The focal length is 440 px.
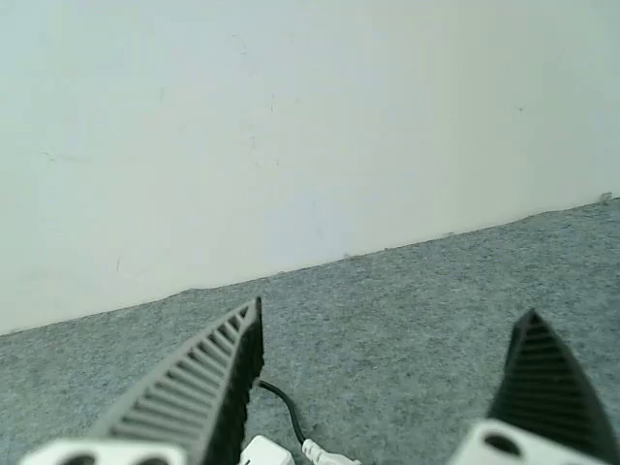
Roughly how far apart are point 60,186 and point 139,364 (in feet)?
0.625

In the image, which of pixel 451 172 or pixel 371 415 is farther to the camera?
pixel 451 172

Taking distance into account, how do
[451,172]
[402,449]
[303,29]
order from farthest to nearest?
[451,172] → [303,29] → [402,449]

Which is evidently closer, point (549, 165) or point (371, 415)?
point (371, 415)

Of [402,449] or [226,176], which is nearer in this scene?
[402,449]

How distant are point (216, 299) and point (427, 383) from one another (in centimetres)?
24.1

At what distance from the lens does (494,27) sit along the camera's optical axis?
407 mm

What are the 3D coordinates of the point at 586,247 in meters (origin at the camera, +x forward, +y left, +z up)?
(0.436, -0.274, -0.013)

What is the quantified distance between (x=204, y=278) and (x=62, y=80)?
235 mm

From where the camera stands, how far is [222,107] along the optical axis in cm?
41.6

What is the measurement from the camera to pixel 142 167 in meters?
0.431

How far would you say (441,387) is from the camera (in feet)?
0.998

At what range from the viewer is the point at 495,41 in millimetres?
414

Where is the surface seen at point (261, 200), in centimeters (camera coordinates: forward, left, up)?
(46.3, 5.2, 3.6)

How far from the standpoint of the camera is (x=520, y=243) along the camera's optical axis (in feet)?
1.513

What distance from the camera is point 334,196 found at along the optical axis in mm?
472

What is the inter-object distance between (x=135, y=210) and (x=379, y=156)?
25.8 centimetres

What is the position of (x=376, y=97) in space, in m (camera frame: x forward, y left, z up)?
(0.428, -0.065, 0.134)

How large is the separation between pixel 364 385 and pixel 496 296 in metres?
0.152

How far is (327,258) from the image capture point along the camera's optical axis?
502 mm

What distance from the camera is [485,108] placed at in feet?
1.457

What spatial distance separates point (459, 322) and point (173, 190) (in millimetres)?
299

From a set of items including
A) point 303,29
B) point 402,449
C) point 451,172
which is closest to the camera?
point 402,449
